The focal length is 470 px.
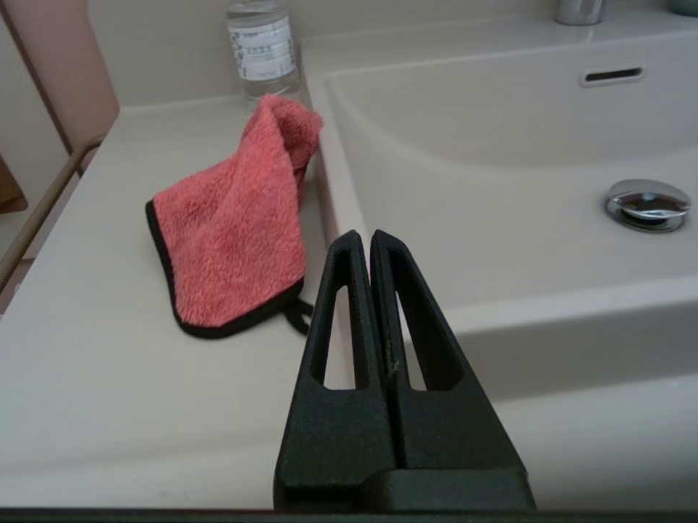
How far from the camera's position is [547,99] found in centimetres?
49.1

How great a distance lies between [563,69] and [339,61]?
0.732 feet

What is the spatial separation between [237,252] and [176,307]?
0.172 feet

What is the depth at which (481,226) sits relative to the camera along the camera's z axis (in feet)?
1.401

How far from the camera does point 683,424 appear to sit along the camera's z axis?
21.9cm

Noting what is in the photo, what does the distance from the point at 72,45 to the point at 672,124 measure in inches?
25.95

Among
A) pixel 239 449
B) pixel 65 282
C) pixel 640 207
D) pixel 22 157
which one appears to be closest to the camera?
pixel 239 449

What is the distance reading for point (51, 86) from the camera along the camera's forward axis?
539 millimetres

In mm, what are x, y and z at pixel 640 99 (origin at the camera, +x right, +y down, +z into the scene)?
(297, -166, 495)

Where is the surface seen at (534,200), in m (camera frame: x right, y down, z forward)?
(0.177, -0.059, 0.463)

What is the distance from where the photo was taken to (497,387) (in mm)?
219

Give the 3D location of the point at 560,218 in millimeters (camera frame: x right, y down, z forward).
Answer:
(192, -39, 438)

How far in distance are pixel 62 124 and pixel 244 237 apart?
0.458m

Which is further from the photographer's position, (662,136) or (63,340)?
(662,136)

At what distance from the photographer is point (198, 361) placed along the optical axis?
26.1 cm

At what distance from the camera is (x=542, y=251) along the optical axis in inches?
15.67

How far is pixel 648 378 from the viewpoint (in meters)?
0.228

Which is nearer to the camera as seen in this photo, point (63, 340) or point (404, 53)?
point (63, 340)

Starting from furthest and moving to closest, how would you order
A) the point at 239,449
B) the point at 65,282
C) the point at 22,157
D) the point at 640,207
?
the point at 22,157 → the point at 640,207 → the point at 65,282 → the point at 239,449

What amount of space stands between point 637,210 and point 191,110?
48.2 cm

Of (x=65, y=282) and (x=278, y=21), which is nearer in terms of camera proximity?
(x=65, y=282)

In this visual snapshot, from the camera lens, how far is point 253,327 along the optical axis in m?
0.277

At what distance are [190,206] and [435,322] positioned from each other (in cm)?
24.2
